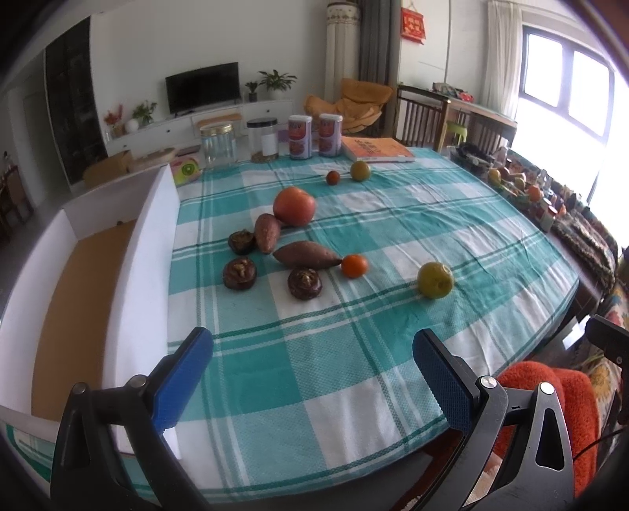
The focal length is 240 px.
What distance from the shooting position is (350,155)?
2.063 ft

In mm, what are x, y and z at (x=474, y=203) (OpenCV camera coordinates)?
(408, -142, 495)

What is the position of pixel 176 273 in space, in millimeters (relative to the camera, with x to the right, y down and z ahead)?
(-201, 20, 323)

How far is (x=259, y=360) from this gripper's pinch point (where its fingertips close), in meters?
0.14

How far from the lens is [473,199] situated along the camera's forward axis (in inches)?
20.08

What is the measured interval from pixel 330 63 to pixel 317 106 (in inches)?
38.20

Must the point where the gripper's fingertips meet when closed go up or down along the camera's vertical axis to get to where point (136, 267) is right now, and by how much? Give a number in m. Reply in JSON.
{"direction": "up", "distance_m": 0.027}

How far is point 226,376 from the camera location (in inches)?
8.74

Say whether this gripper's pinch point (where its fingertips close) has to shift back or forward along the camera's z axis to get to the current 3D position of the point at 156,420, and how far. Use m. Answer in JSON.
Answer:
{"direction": "back", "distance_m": 0.077}

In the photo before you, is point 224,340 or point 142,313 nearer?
point 142,313

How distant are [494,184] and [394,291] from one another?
0.78 m

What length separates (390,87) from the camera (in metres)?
1.83

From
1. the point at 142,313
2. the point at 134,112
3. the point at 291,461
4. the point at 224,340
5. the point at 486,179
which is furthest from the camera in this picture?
the point at 134,112

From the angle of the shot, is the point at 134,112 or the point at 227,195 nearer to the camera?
the point at 227,195

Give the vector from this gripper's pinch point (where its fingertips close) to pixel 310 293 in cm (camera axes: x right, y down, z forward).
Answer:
(0.0, 0.4, 15.6)

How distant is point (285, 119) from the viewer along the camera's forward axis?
252.4 cm

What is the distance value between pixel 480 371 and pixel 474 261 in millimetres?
200

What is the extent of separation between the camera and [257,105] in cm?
231.1

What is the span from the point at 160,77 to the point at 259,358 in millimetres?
3123

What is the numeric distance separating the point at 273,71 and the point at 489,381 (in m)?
3.12

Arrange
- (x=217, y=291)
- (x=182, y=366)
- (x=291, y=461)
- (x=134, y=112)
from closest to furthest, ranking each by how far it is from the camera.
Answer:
1. (x=182, y=366)
2. (x=291, y=461)
3. (x=217, y=291)
4. (x=134, y=112)

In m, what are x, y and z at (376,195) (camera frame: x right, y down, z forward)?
(0.135, -0.135, 0.482)

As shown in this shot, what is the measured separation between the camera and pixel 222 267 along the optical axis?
0.33m

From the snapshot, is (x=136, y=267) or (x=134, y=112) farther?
(x=134, y=112)

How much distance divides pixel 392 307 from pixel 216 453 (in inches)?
10.14

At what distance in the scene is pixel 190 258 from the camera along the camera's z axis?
1.134 ft

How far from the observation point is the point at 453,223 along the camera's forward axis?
1.395 feet
